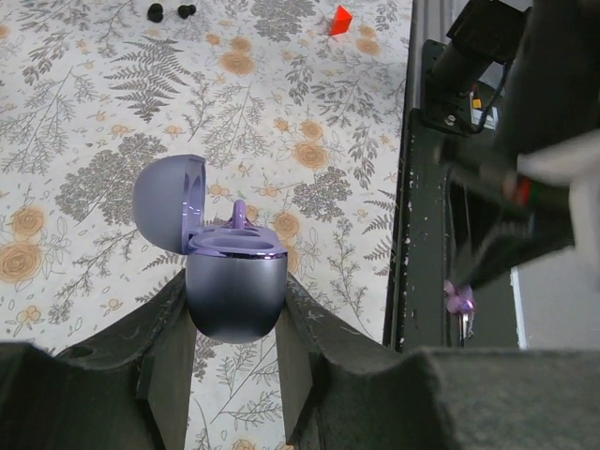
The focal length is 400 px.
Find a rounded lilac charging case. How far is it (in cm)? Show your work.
Pixel: (235, 252)
Edges: (164, 158), (267, 332)
Apparent size = sqrt((267 - 164)^2 + (332 - 158)^2) = 202 px
Actual size: about 5.3 cm
Depth = focal length * actual size / apparent size = 400 * 5.3 / 202 = 10.5 cm
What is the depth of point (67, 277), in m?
0.351
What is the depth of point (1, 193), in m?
0.380
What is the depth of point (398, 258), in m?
0.423
